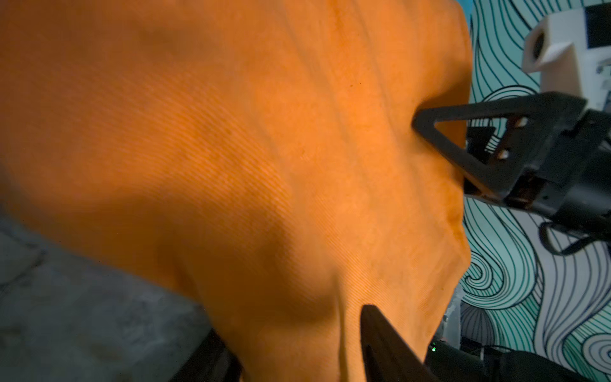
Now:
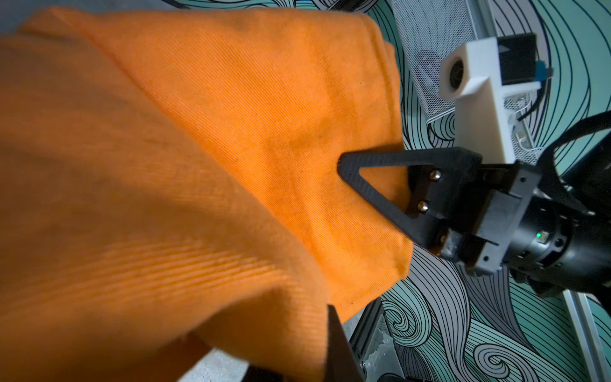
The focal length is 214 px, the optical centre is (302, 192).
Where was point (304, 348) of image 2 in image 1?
moved
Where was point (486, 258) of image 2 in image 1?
moved
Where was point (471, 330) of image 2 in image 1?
[602, 314]
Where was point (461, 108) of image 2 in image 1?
moved
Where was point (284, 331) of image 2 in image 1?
moved
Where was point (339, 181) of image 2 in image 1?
moved
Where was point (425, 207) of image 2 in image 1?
moved
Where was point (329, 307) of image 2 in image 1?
moved
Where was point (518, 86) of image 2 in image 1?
moved
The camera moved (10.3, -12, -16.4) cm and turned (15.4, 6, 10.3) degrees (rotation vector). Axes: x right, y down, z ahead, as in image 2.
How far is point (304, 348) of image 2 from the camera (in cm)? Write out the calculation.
Match in image 1: it moved, so can't triangulate
Depth by eye ≈ 6.2 cm
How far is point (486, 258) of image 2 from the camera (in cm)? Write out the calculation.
Match in image 1: it moved, so can't triangulate
Depth by eye ≈ 13.0 cm
